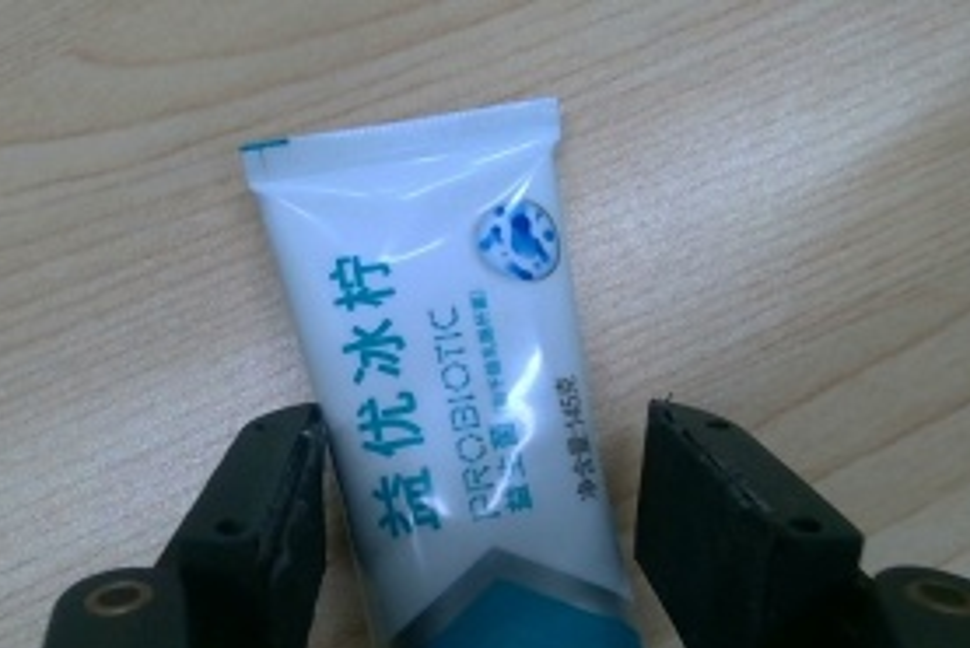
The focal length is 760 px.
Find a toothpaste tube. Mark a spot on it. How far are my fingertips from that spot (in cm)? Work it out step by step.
Where the fingertips would meet: pixel (471, 471), depth: about 11.4 cm
Toothpaste tube: pixel (407, 204), depth: about 9.0 cm
Ahead = object depth - fingertip depth = 9.0 - 11.4 = -2.4 cm
Right of the fingertips: about -0.9 cm
Down from the fingertips: about -3.3 cm
Total distance = sqrt(ahead^2 + right^2 + down^2) = sqrt((-2.4)^2 + (-0.9)^2 + (-3.3)^2) = 4.2 cm
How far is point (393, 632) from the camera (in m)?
0.08
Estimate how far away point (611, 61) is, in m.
0.12
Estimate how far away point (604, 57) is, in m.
0.12
